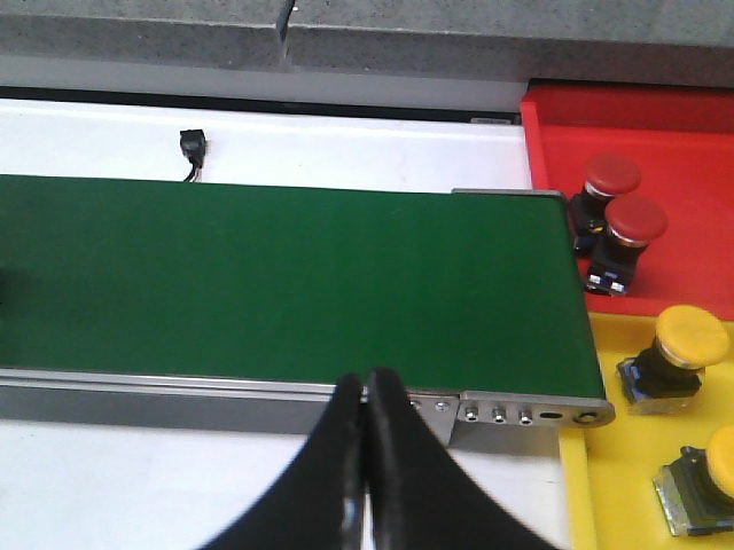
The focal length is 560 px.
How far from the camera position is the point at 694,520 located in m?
0.30

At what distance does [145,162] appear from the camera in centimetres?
51.7

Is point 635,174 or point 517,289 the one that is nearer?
point 517,289

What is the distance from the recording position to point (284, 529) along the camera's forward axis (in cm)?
6.3

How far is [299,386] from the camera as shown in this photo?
305 millimetres

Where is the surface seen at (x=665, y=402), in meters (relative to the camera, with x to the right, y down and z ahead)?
(0.182, 0.085, 0.343)

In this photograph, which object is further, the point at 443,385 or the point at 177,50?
the point at 177,50

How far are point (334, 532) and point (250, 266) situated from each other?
0.30m

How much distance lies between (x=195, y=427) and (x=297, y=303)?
10.8 cm

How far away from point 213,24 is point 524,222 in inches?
12.31

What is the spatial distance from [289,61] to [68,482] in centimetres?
37.1

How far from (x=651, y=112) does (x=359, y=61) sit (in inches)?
10.58

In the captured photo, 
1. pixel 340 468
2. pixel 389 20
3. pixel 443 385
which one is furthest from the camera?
pixel 389 20

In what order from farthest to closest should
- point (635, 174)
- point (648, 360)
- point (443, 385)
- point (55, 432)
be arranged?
point (635, 174) → point (55, 432) → point (648, 360) → point (443, 385)

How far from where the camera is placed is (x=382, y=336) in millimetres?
320

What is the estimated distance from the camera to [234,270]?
1.145ft

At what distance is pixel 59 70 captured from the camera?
55.2 centimetres

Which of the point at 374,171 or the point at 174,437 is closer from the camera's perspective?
the point at 174,437

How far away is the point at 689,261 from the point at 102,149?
510mm

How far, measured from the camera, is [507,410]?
0.30 metres

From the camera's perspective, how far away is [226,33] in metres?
0.49

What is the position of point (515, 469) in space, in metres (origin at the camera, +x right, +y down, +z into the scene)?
(0.092, 0.125, 0.343)

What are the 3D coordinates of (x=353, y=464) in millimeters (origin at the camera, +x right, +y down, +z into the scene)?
(-1, 29, 80)
